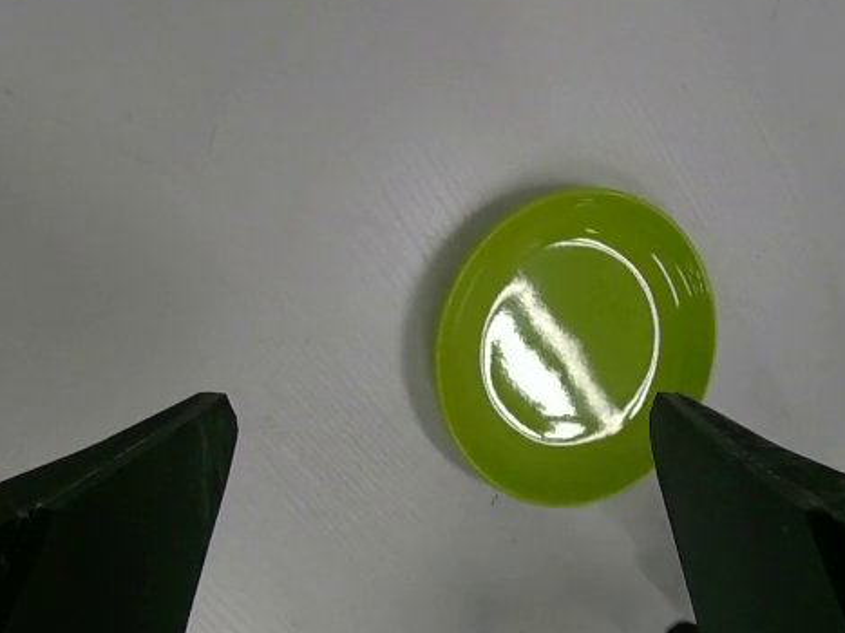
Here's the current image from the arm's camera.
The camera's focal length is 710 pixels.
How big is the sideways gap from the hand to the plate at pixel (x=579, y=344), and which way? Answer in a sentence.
The left/right displacement of the plate at pixel (x=579, y=344) relative to the tool tip is 6.0 centimetres right.
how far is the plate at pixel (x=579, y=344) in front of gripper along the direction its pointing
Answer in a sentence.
Projected onto the approach axis, the distance from the fingertips to the plate at pixel (x=579, y=344) comes to 12.6 centimetres.
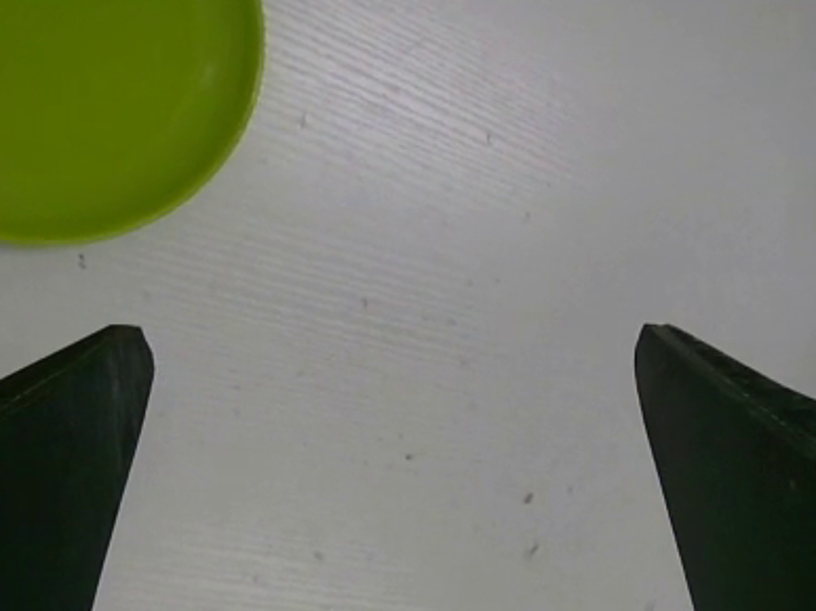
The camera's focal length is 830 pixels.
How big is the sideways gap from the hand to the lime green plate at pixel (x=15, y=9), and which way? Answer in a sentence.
The left/right displacement of the lime green plate relative to the tool tip is 13.2 centimetres left.
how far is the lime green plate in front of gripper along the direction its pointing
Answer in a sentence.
Projected onto the approach axis, the distance from the fingertips to the lime green plate comes to 15.9 centimetres.
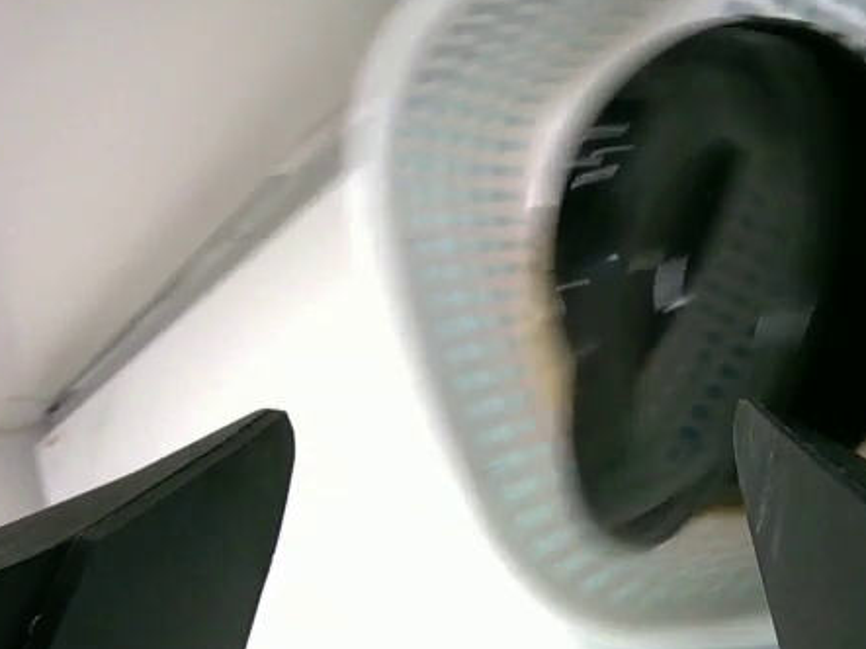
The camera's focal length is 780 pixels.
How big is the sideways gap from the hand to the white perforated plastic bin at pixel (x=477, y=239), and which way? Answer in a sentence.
The left/right displacement of the white perforated plastic bin at pixel (x=477, y=239) relative to the tool tip is 2.0 centimetres left.
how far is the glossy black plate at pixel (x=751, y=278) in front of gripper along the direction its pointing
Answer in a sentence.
Projected onto the approach axis, the distance from the fingertips to the glossy black plate at pixel (x=751, y=278) comes to 8.8 centimetres.
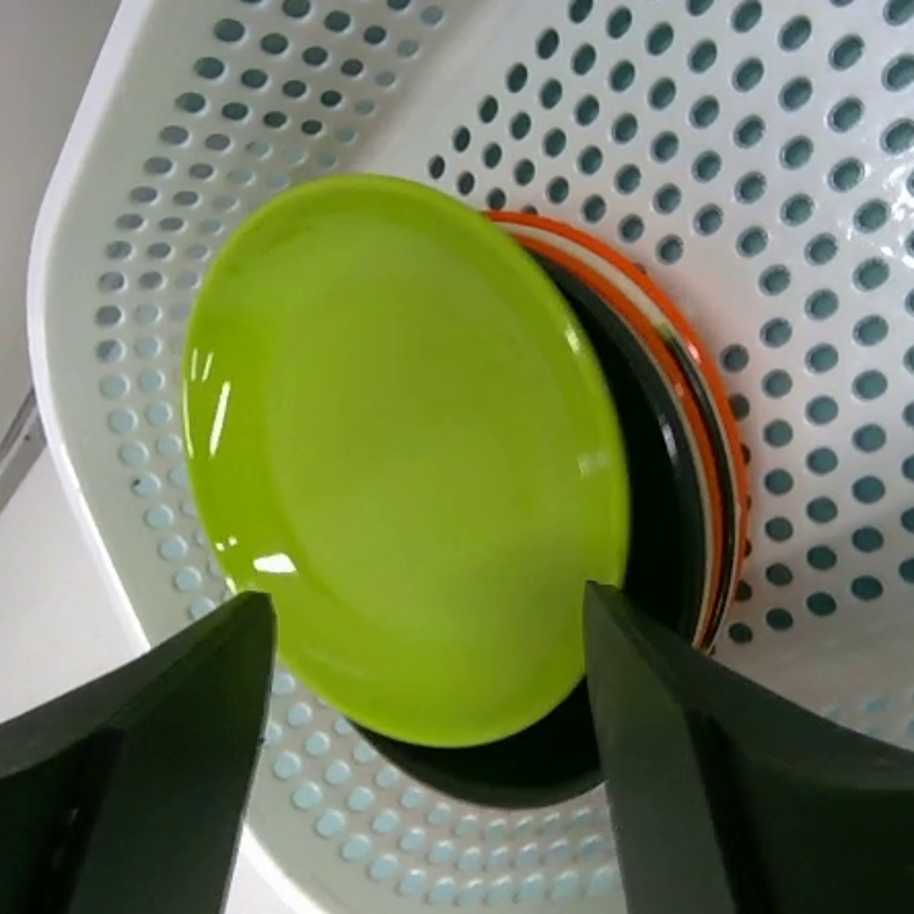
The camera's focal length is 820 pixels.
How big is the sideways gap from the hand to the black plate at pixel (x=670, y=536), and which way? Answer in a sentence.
The left/right displacement of the black plate at pixel (x=670, y=536) relative to the tool tip is 5.1 centimetres right.
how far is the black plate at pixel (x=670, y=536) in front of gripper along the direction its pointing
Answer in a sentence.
Projected onto the approach axis, the distance from the fingertips to the black plate at pixel (x=670, y=536) comes to 2.6 centimetres.
